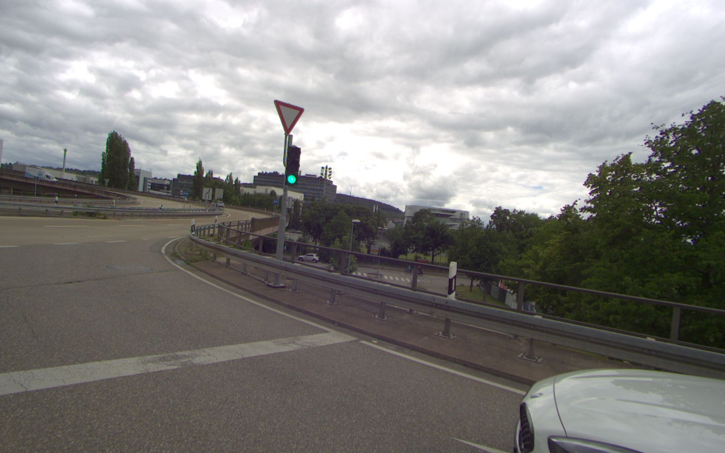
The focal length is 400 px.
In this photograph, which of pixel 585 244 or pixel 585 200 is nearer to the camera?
pixel 585 244

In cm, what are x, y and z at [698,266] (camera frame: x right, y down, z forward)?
(1162, 135, 1401)

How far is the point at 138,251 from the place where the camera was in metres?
14.5

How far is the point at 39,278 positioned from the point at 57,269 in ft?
4.76

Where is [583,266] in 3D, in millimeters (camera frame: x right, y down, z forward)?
(11643, 2035, 21257)

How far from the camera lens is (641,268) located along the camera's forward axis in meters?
16.2

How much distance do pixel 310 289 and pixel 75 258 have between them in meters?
6.80

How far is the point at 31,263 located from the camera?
906cm

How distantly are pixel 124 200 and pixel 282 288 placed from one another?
7374cm

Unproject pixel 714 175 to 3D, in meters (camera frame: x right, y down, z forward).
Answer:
(13.00, -1.83, 15.03)

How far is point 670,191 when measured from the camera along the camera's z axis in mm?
14275

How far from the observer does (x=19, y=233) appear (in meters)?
15.2

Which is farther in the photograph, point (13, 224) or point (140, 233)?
point (140, 233)

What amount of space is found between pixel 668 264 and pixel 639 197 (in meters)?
2.50

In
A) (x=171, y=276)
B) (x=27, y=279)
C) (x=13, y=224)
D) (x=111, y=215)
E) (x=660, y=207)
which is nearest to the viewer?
(x=27, y=279)

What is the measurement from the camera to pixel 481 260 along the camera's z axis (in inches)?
2049

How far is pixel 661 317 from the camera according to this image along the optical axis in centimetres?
1326

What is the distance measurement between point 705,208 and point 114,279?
63.4 ft

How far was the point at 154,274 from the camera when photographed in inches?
379

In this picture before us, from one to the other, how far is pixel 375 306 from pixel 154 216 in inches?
1525

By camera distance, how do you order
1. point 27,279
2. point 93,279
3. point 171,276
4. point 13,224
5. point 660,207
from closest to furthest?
point 27,279 < point 93,279 < point 171,276 < point 660,207 < point 13,224

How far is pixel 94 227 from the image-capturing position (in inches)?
912

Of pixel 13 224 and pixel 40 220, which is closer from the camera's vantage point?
pixel 13 224
